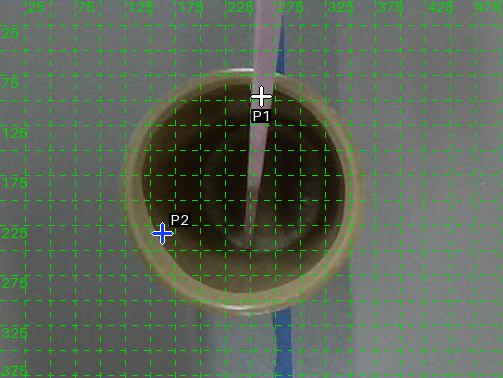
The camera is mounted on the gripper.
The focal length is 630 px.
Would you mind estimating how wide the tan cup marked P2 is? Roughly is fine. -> 8 centimetres
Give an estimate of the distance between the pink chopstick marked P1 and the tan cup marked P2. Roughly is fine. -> 6 centimetres
